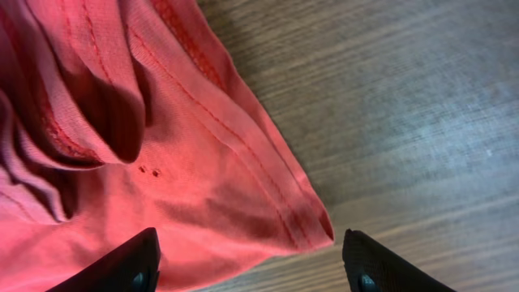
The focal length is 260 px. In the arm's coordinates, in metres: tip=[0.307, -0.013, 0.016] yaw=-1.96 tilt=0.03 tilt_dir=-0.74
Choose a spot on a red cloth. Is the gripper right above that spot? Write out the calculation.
Red cloth: at (143, 146)
Where the gripper would land: (256, 201)
Error right in the picture ≈ -0.046 m
Error up in the picture ≈ 0.026 m
Picture right, in the arm's axes = (cos(yaw), sin(yaw)) = (cos(-1.96), sin(-1.96)) = (-0.379, -0.925)
Picture up, in the arm's axes = (-sin(yaw), cos(yaw)) = (0.925, -0.379)
Move = error right * picture right + error up * picture up = -0.046 * (-0.379, -0.925) + 0.026 * (0.925, -0.379) = (0.041, 0.033) m
Target = tip + move = (0.307, -0.013) + (0.041, 0.033) = (0.348, 0.020) m
Length of the move = sqrt(0.041^2 + 0.033^2) = 0.053 m
Lined up (within 0.02 m)? 0.053 >= 0.02, so no
